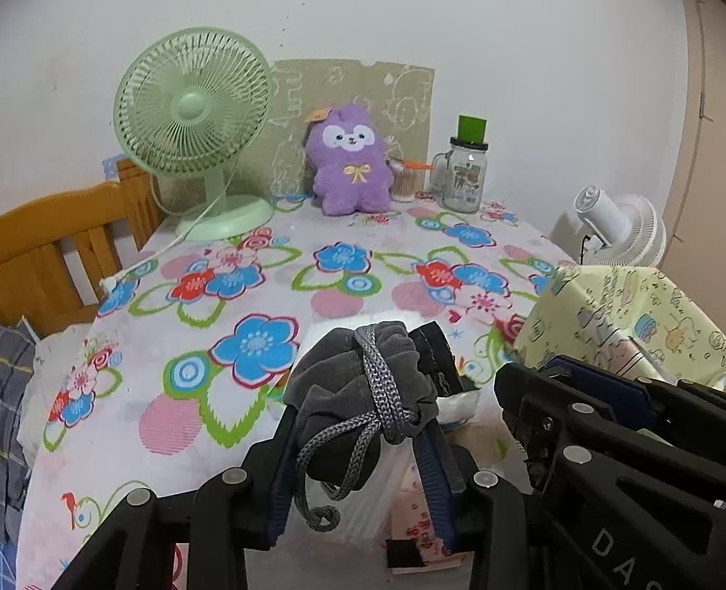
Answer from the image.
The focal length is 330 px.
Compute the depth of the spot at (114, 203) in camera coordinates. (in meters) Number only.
0.502
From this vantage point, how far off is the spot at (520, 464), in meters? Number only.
0.193
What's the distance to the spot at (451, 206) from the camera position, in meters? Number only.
0.601
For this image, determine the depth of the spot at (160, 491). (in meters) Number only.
0.160
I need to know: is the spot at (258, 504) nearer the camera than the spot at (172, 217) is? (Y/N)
Y
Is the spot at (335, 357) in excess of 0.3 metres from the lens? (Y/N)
N
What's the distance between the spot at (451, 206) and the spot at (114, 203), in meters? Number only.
0.669
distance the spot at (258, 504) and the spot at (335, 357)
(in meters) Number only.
0.058
